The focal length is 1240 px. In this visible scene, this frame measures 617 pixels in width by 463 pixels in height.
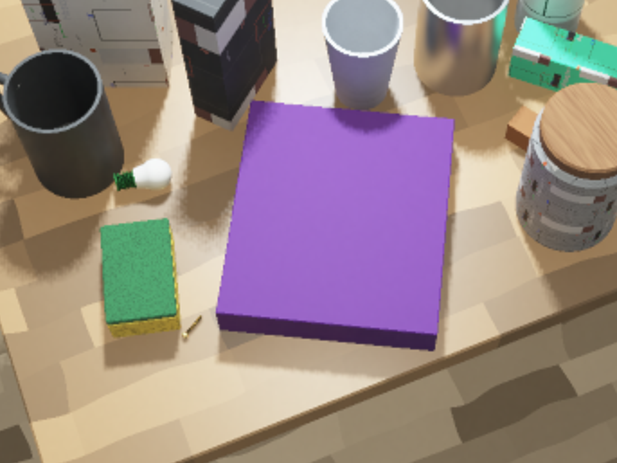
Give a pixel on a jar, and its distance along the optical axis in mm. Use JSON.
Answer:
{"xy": [580, 166], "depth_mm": 928}

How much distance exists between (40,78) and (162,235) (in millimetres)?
167

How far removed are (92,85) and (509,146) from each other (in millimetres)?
367

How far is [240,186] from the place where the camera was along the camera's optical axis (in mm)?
1046

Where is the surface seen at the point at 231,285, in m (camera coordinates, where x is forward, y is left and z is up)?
(1.006, 0.062, -0.044)

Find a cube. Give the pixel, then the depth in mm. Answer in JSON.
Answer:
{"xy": [522, 128], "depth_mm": 1078}

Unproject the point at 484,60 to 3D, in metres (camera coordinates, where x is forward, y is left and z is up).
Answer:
(1.081, -0.155, 0.150)

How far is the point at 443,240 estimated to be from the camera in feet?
3.34

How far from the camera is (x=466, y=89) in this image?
1.11 m

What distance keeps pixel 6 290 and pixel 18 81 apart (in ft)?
0.57

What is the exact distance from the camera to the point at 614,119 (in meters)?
0.94

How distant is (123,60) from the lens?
1.10 metres

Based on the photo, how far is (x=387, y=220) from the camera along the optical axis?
102.8 cm

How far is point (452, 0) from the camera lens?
1.11 metres

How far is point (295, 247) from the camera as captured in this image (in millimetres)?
1019
